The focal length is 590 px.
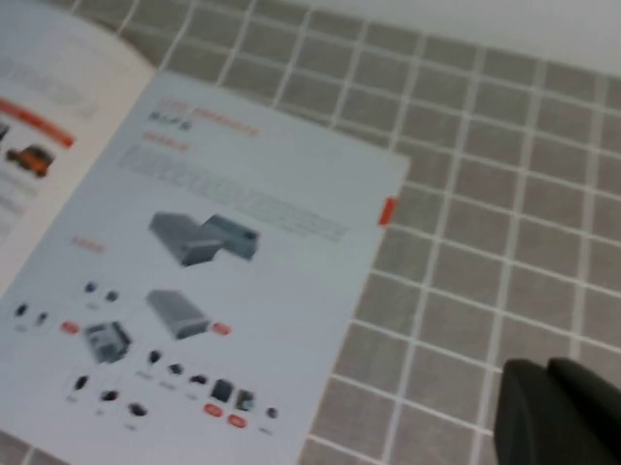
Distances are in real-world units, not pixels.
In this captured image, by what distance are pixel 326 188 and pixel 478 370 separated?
0.550ft

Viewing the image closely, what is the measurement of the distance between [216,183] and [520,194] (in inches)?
8.98

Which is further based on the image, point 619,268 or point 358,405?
point 619,268

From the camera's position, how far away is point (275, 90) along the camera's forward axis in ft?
1.597

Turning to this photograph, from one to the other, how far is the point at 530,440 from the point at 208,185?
36.6 centimetres

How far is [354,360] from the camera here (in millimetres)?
381

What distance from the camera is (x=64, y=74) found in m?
0.485

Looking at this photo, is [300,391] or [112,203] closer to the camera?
[300,391]

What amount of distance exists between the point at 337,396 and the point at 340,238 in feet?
0.368

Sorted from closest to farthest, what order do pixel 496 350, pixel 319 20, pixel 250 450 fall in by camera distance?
pixel 250 450
pixel 496 350
pixel 319 20

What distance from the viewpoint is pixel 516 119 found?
480mm

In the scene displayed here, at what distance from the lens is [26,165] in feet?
1.448

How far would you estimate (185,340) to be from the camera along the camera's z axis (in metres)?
0.381

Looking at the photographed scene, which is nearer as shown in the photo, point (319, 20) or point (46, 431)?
point (46, 431)

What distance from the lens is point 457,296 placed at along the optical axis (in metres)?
0.404

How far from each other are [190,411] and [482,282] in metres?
0.213

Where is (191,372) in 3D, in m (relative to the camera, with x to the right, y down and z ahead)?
(-0.074, 0.080, 0.372)

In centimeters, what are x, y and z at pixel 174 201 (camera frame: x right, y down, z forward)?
(-9.8, -3.2, 42.8)

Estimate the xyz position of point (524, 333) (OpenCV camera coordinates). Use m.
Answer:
(0.143, 0.059, 0.393)

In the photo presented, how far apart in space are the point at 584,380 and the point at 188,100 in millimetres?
420

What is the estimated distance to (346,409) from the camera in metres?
0.367

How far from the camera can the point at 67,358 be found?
0.373m

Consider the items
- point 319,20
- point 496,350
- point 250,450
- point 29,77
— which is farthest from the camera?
point 319,20
